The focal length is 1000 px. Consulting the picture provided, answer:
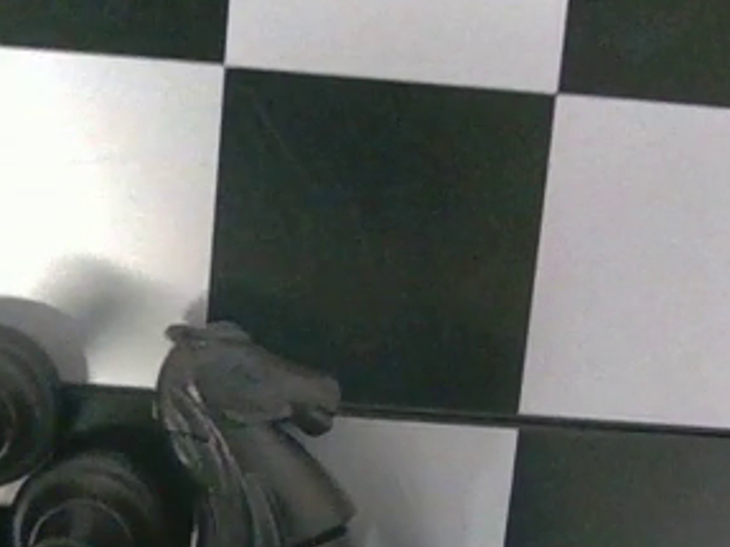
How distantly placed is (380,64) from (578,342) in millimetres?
33

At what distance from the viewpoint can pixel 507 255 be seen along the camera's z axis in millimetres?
98

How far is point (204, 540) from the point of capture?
0.09 meters

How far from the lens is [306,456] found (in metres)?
0.09

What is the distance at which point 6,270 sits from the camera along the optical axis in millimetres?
93

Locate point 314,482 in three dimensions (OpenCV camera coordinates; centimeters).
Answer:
(-0.5, 1.9, 9.1)

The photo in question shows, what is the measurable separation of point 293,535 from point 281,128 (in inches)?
1.48

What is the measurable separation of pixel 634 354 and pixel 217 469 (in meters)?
0.04

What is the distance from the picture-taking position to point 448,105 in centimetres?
9.5

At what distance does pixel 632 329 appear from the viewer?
100mm

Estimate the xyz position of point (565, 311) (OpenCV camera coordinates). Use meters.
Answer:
(0.020, 0.004, 0.099)

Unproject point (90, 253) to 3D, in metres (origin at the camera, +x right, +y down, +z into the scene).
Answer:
(-0.026, -0.002, 0.094)

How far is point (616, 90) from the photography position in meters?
0.10

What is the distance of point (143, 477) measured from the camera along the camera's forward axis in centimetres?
9.3

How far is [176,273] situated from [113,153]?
0.01m

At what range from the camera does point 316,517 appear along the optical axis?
0.09 meters

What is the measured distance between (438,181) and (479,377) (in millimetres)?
20

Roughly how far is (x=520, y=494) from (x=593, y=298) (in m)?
0.02
